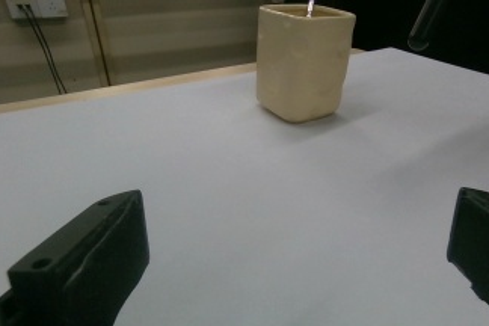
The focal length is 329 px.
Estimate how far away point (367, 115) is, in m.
0.396
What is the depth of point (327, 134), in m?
0.349
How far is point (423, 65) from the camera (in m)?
0.588
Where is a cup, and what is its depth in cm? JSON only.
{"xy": [303, 62], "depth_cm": 31.8}
